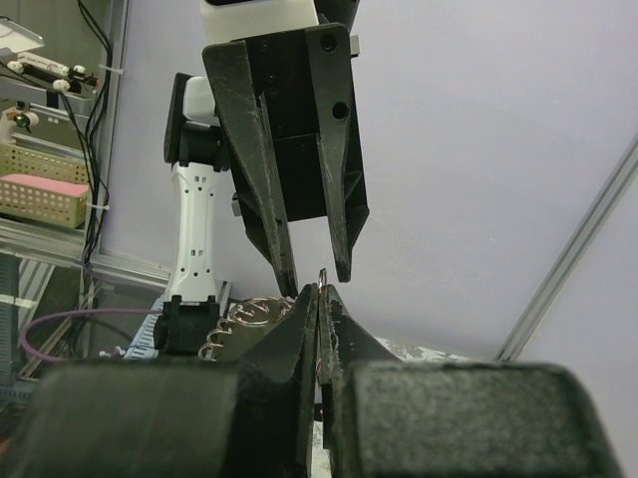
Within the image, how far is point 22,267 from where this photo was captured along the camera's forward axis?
0.732 m

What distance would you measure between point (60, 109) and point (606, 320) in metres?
1.113

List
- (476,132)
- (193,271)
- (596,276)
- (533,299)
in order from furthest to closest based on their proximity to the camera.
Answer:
(533,299), (596,276), (476,132), (193,271)

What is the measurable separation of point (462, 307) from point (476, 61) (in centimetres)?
54.7

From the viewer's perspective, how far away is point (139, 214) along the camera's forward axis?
79.7 cm

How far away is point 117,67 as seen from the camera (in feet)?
2.186

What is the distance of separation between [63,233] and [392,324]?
77.6 cm

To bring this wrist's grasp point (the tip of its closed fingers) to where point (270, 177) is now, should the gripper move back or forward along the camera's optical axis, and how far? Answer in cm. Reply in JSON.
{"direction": "forward", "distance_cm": 2.9}

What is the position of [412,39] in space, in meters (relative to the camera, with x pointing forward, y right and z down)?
(0.700, 0.162, -0.369)

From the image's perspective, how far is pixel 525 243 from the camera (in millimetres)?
887

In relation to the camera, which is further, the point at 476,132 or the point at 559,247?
the point at 559,247

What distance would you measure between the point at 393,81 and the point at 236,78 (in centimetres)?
61.3

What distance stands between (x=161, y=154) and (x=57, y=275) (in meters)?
0.307

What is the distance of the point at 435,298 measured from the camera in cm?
93.1

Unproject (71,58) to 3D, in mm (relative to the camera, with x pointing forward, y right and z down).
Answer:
(1749, -1140, -841)

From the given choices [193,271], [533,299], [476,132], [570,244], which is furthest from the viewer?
[533,299]

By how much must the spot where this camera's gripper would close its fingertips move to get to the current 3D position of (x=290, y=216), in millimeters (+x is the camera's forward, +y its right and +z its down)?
(82, -18, -34)

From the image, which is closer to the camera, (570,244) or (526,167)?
(526,167)

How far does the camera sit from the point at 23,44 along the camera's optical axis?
511 millimetres

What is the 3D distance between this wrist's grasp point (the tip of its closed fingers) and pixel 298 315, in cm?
4.1

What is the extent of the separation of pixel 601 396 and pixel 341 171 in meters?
0.851

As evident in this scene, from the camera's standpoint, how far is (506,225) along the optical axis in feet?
2.837

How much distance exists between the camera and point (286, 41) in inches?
7.56

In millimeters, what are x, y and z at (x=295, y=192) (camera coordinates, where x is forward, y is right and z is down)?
(224, -15, -29)

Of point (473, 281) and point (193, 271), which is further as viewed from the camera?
point (473, 281)

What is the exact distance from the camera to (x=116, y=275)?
0.791 meters

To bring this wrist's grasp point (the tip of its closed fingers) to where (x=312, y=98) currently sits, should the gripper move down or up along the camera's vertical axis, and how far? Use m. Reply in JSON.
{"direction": "up", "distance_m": 0.091}
